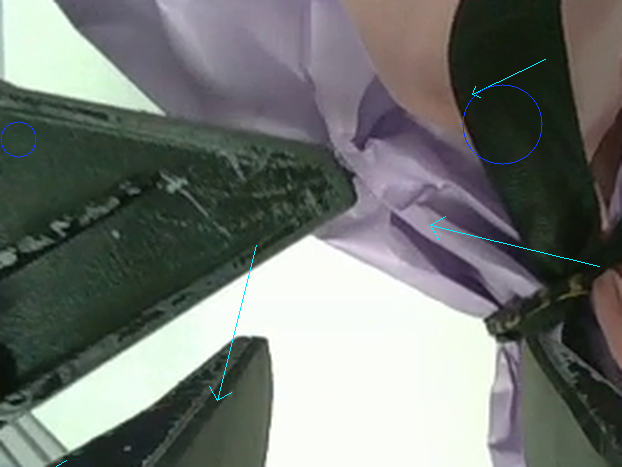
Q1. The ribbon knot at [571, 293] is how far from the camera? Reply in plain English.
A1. I'd say 17.1 centimetres.

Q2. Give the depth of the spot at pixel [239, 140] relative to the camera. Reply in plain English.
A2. Somewhere near 16.4 centimetres.

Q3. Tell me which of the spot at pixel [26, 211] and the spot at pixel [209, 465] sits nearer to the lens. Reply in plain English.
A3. The spot at pixel [209, 465], by the look of it.

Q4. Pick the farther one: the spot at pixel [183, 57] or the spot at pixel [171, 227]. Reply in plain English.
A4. That would be the spot at pixel [183, 57].

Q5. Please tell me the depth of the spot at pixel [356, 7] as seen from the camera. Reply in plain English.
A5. Roughly 18.7 centimetres from the viewpoint.

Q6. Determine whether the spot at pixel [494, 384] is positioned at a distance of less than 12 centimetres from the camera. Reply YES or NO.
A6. NO.

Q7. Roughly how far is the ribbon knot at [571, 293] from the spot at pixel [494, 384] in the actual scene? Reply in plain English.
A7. About 8.6 centimetres apart.

